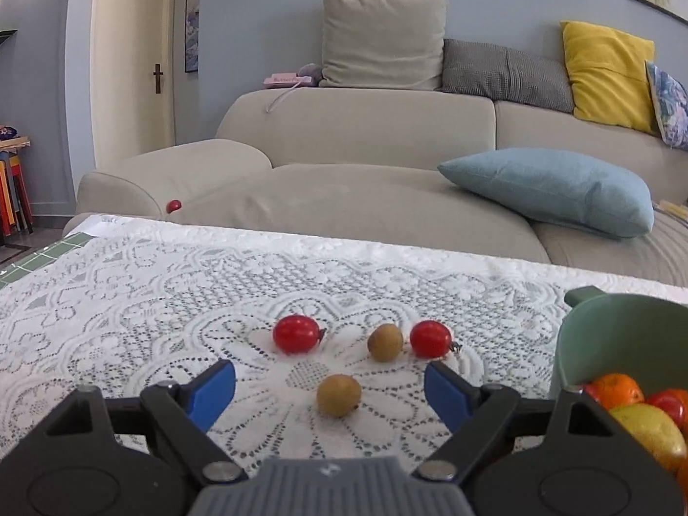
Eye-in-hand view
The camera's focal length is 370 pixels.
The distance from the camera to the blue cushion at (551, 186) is 0.566 meters.
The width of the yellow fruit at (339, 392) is 0.026 meters.
